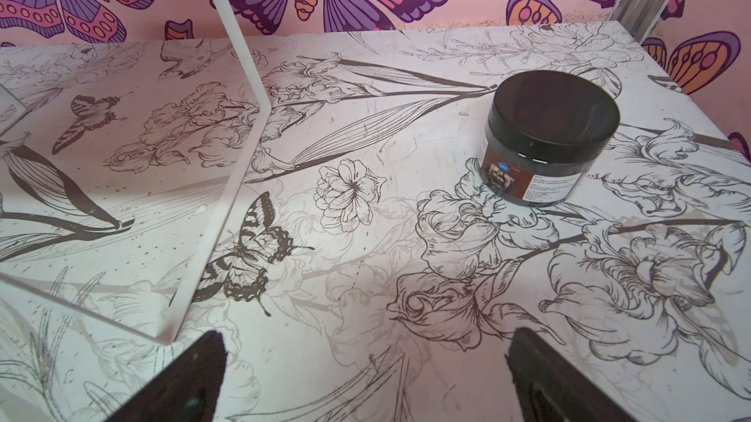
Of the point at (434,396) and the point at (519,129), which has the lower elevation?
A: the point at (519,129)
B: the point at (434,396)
B

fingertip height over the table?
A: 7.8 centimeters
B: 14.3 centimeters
A

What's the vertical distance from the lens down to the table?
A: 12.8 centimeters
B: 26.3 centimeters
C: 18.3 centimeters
C

